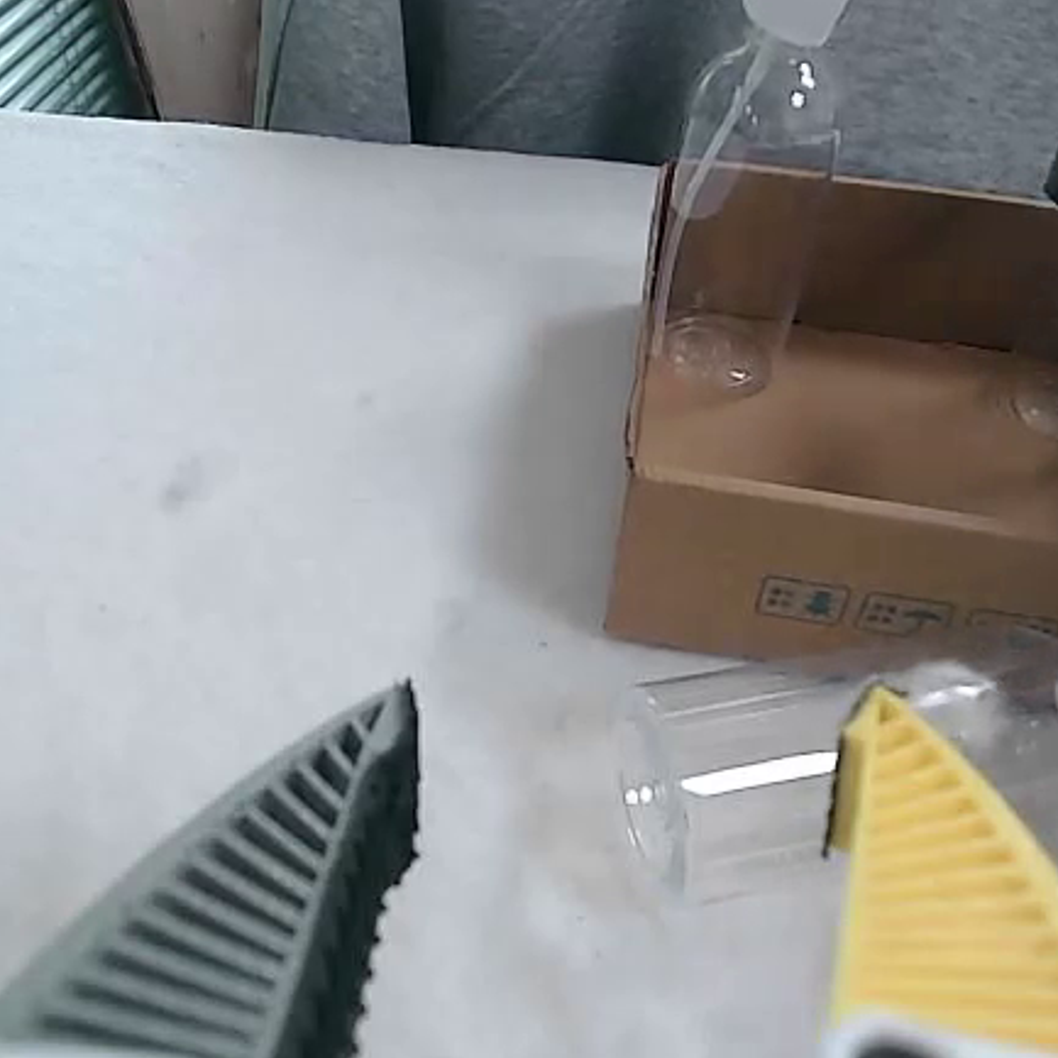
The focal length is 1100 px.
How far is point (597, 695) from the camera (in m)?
0.283
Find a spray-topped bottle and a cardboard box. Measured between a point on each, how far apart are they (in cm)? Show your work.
Spray-topped bottle: pixel (758, 147), depth: about 31.5 cm
Cardboard box: pixel (905, 550), depth: about 25.2 cm
Difference across the image: about 11.3 cm
Depth difference = 31.5 - 25.2 = 6.3 cm
Straight-line distance = sqrt(difference across the image^2 + depth difference^2) = sqrt(11.3^2 + 6.3^2) = 12.9 cm
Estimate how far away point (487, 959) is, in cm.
23.7
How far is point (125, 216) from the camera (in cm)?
44.4
